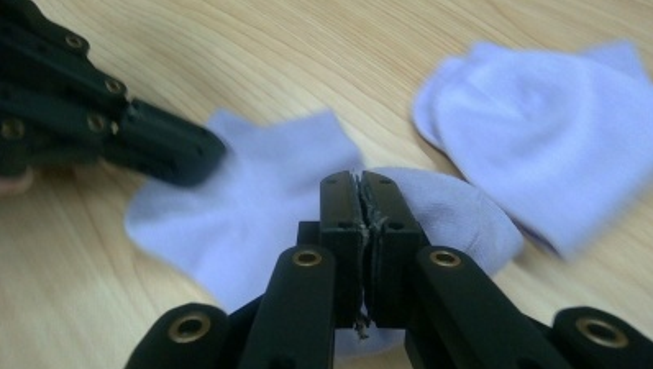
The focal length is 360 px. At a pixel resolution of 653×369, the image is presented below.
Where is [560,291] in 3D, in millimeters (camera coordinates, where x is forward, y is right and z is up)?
(132, 86, -39)

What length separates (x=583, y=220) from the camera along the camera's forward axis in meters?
0.127

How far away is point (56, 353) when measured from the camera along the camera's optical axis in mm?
131

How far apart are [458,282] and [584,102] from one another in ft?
0.414

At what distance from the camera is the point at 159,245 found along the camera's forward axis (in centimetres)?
14.2

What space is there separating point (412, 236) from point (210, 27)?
0.189 m

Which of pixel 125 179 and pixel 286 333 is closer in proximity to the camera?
pixel 286 333

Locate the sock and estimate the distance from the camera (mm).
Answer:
(260, 204), 149 mm

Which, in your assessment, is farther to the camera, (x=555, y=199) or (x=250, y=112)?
(x=250, y=112)

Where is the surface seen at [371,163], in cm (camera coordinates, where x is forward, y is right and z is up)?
(16.1, 2.0, 1.0)

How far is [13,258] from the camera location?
148 millimetres

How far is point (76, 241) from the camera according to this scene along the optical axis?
15.0 centimetres

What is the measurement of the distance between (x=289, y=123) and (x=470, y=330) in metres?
0.126

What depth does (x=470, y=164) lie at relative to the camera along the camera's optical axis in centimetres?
14.4

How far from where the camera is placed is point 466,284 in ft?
0.206

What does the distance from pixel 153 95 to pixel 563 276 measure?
0.669 feet

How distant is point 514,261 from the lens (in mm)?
138

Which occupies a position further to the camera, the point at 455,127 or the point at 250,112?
the point at 250,112
